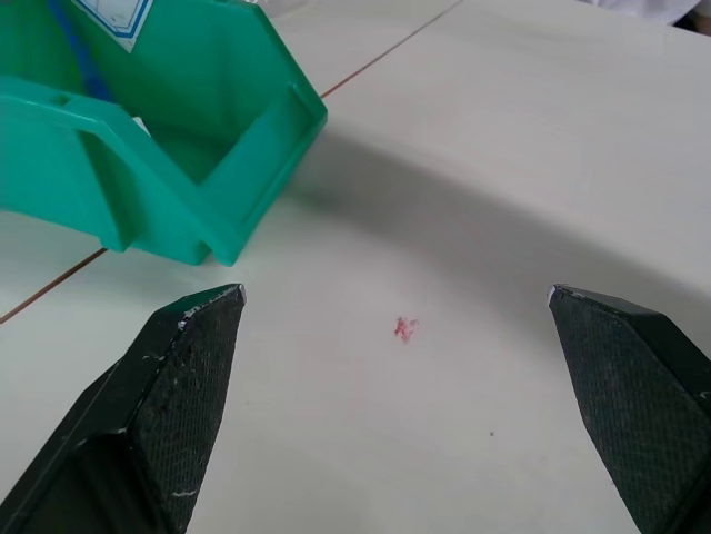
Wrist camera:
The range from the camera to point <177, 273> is 0.199 metres.
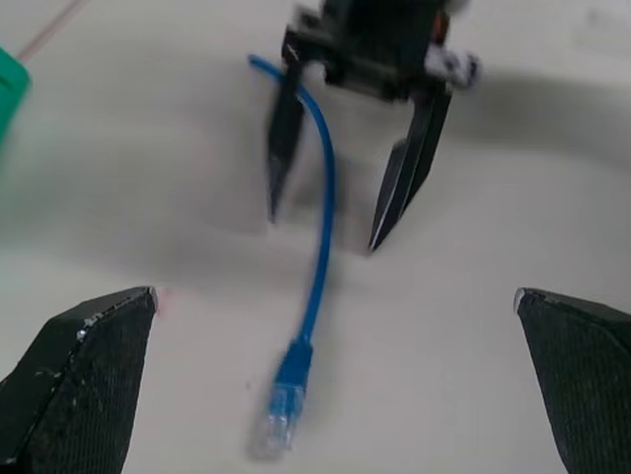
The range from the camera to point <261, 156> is 0.266 metres.
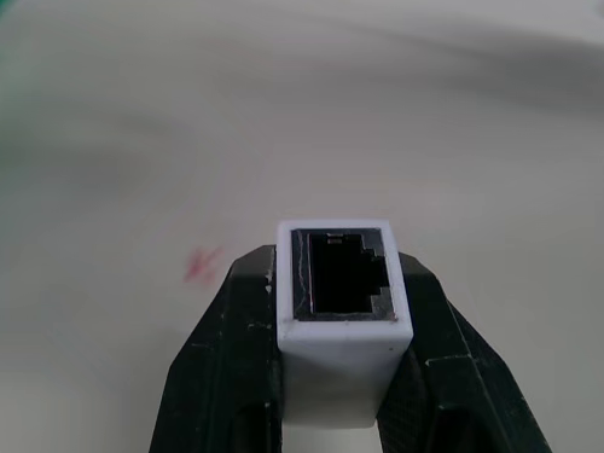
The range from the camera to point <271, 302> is 0.071 metres.
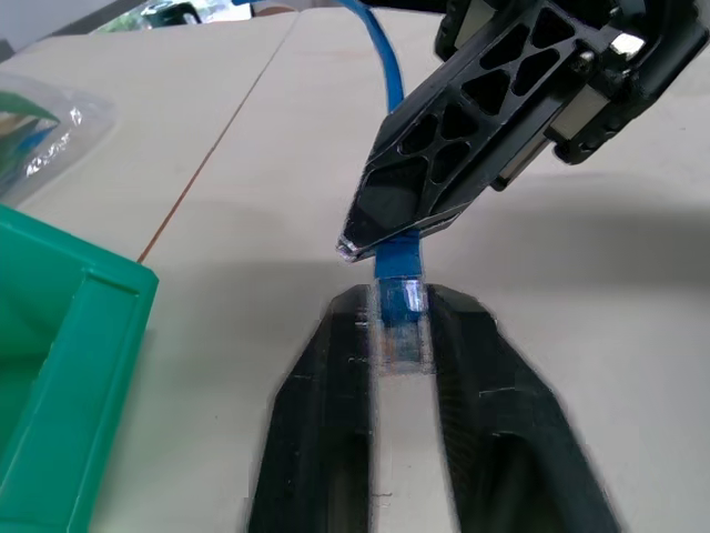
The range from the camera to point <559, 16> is 0.095 metres.
